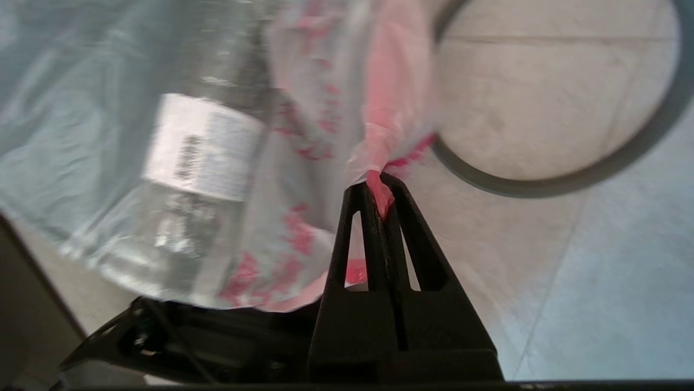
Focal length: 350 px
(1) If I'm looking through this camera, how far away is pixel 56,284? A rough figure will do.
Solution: 81 centimetres
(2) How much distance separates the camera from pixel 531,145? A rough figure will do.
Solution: 40 centimetres
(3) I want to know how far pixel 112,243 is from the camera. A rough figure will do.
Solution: 20 centimetres
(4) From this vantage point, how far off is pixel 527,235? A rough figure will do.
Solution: 46 centimetres
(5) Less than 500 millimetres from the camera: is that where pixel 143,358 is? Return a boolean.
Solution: True
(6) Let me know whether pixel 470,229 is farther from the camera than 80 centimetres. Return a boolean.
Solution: False
